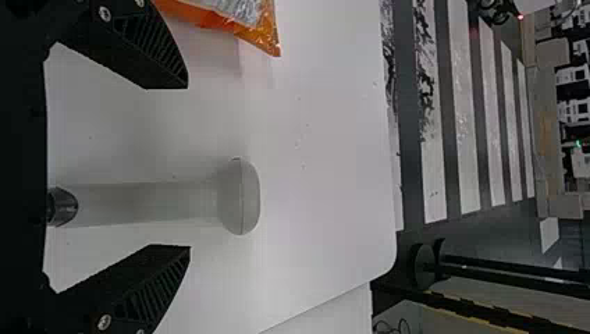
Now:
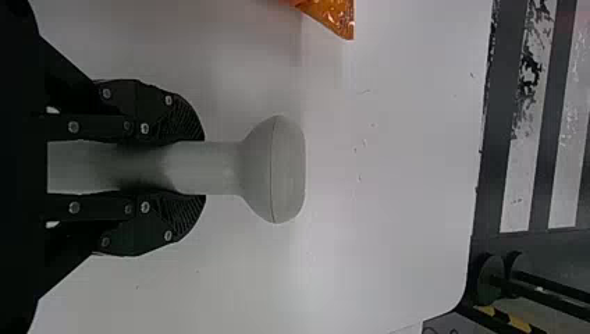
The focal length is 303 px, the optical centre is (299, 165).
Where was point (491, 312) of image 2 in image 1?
[430, 293]
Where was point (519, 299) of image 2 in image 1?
[450, 279]
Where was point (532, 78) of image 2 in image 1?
[428, 90]
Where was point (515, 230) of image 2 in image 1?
[437, 219]
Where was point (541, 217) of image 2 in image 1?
[455, 206]
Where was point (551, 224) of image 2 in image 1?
[463, 210]
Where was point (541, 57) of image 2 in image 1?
[432, 73]
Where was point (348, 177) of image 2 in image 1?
[290, 166]
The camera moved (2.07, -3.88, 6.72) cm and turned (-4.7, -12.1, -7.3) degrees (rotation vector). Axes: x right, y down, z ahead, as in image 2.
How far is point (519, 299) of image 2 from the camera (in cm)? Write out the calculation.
Match in image 1: (450, 279)
Lens distortion: small
Corrected for the turn = (450, 279) rotated by (4.7, 12.1, 7.3) degrees = (517, 289)
Disparity in y = 289 − 299 = -10 px
Pixels from centre = 289 − 165 = 124 px
Depth = (focal length × move down − pixels from centre × move ahead) / disparity = (303 × (-3.88) − 124 × 6.72) / (-10) = (-1175.64 − 833.28) / (-10) = -2008.92 / (-10) = 200.9 cm
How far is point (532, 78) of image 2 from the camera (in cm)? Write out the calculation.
Match in image 1: (428, 90)
Lens distortion: small
Corrected for the turn = (428, 90) rotated by (4.7, 12.1, 7.3) degrees = (529, 76)
Disparity in x = 529 − 532 = -3 px, too small to triangulate
Depth by eye ≈ 203.8 cm
